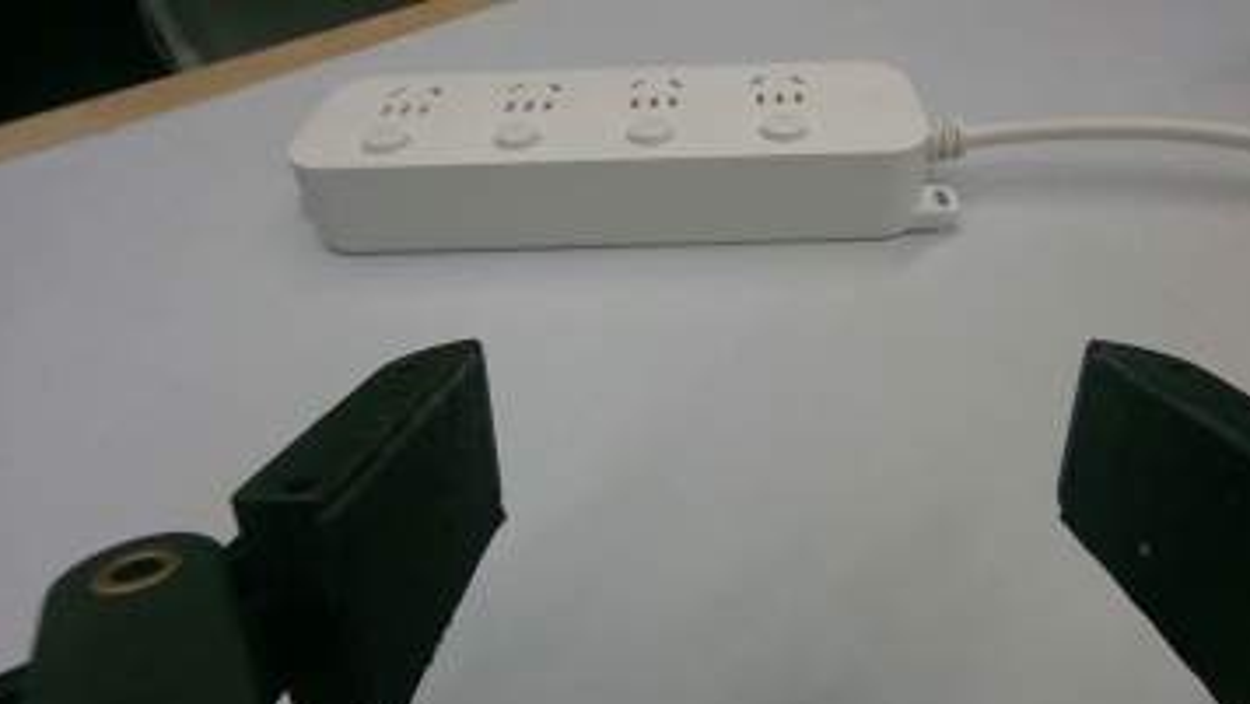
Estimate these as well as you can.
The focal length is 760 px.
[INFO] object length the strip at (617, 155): 19.6 cm
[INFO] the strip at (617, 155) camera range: 23.4 cm
